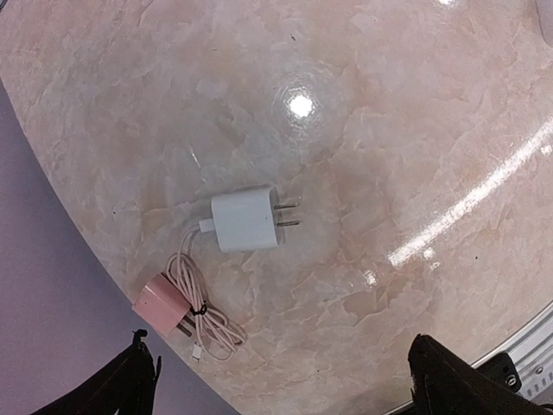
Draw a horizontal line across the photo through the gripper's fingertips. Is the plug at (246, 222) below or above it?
above
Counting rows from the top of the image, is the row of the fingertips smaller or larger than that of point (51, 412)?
smaller
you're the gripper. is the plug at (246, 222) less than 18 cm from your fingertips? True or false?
true
